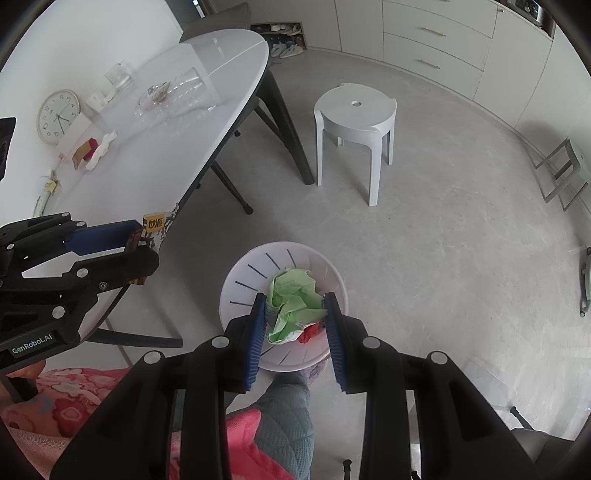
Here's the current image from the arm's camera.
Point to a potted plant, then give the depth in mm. I'd need a view that shows the potted plant, and this one doesn't.
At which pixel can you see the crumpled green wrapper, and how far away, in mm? (x=294, y=301), 112 mm
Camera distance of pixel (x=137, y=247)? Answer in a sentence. Its depth is about 113 mm.
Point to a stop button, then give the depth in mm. I don't see a stop button.
